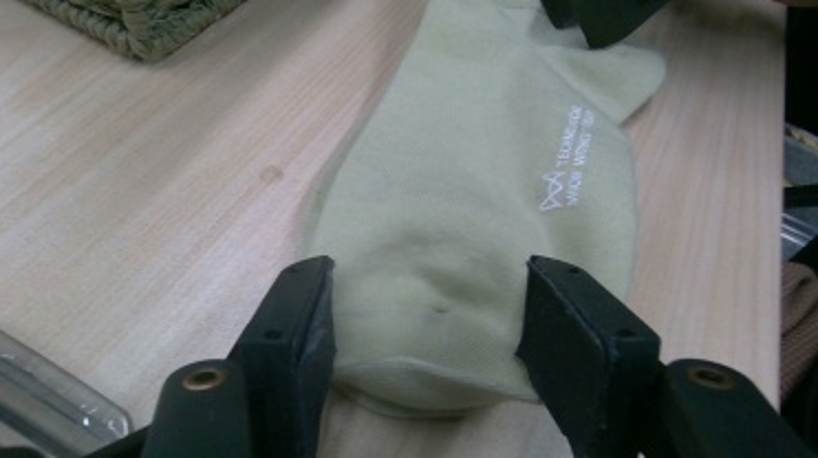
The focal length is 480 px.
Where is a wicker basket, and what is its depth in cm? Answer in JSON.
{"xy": [144, 27], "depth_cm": 13.2}
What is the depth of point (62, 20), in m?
0.144
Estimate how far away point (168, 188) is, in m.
0.124
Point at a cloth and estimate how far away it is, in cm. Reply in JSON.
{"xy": [481, 179], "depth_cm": 12.4}
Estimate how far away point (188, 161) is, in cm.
12.9
